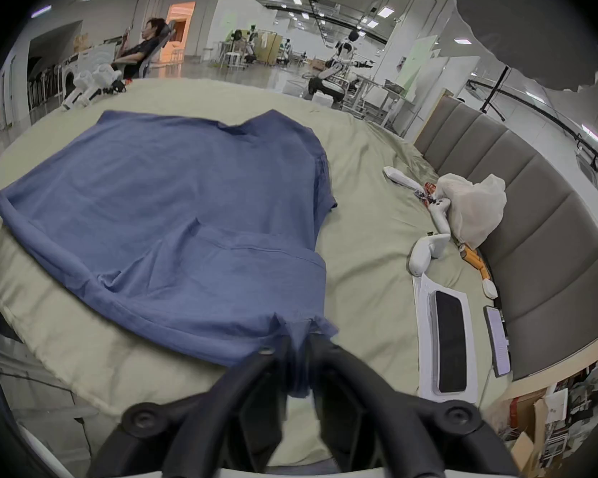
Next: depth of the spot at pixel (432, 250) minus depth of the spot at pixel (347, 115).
around -52.3 centimetres
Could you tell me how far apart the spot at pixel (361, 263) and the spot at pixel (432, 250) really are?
around 16.1 centimetres
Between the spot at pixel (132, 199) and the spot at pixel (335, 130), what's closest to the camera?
the spot at pixel (132, 199)
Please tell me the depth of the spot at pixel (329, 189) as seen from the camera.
around 34.1 centimetres
